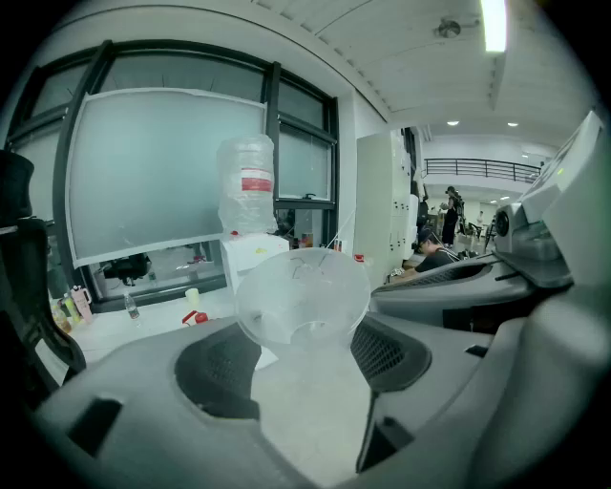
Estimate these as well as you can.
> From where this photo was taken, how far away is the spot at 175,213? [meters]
Approx. 0.785 meters
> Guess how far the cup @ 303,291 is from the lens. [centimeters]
Approx. 10.2 centimeters
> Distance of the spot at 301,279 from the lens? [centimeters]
Approx. 10.1 centimeters
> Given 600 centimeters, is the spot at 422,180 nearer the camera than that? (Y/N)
Y
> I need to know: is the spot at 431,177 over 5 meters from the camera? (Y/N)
N
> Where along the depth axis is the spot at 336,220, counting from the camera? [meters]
Approx. 1.800 meters
